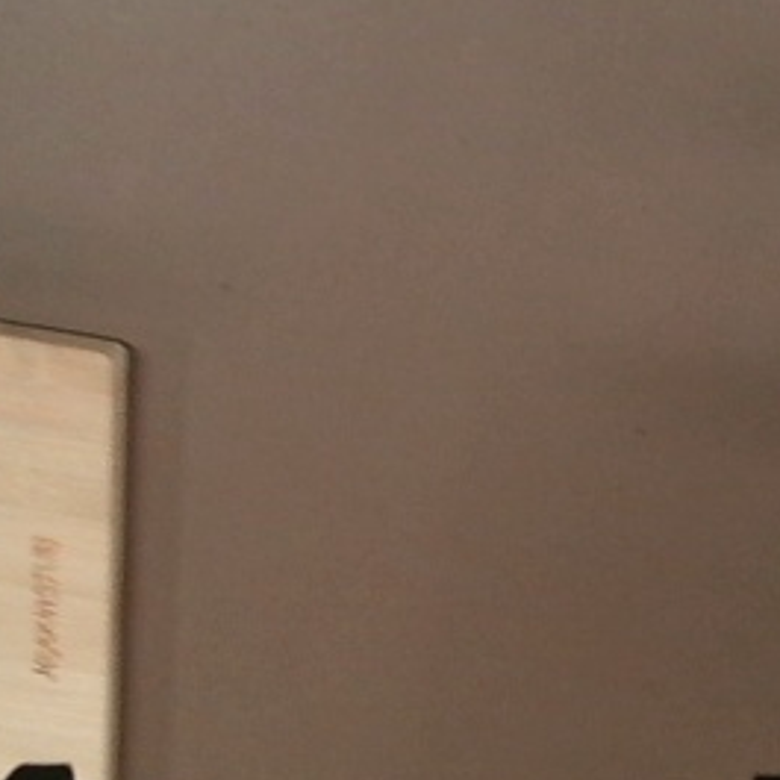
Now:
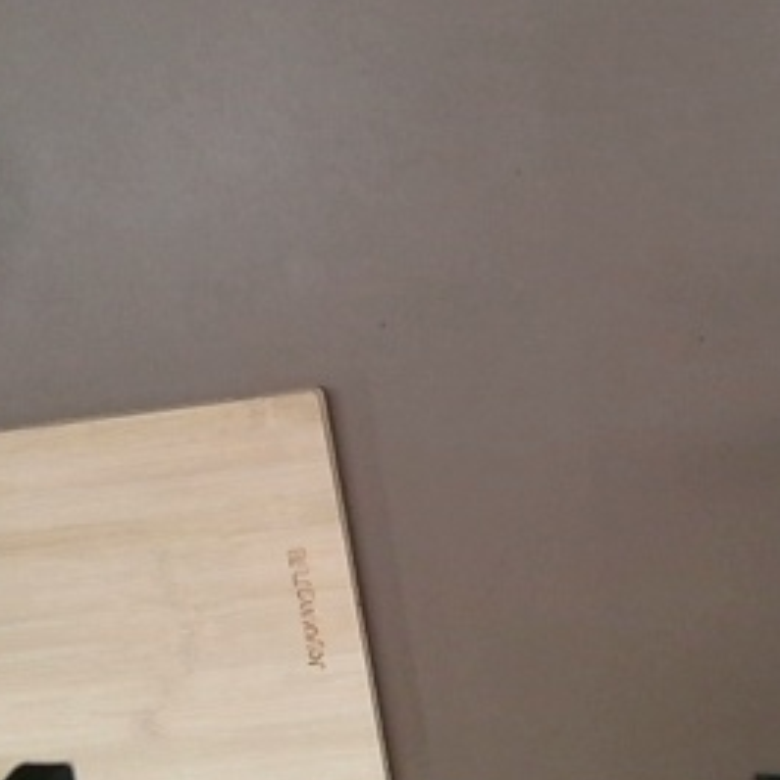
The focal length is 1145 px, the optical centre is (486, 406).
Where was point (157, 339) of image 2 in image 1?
out of view
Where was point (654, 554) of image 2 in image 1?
[501, 663]
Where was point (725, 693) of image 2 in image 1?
out of view
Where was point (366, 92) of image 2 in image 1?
out of view
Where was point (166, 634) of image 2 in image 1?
out of view
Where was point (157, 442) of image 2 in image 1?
out of view
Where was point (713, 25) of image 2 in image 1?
out of view
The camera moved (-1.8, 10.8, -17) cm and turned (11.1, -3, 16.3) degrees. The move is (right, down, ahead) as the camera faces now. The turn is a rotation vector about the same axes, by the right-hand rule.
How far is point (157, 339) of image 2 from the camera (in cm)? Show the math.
Same point in image 1: out of view, so can't triangulate
Estimated depth ≈ 61.1 cm
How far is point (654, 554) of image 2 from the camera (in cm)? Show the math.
Same point in image 1: (501, 663)
Lens distortion: small
Without the rotation = (501, 663) rotated by (-11.1, 3, -16.3) degrees = (673, 883)
Disparity in y = 883 − 554 = 329 px
Pixels from centre = 883 − 406 = 477 px
Depth = (focal length × move down − pixels from centre × move ahead) ÷ disparity = (1145 × 10.8 − 477 × (-17)) ÷ 329 = (12366 − (-8109)) ÷ 329 = 20475 ÷ 329 = 62.2 cm
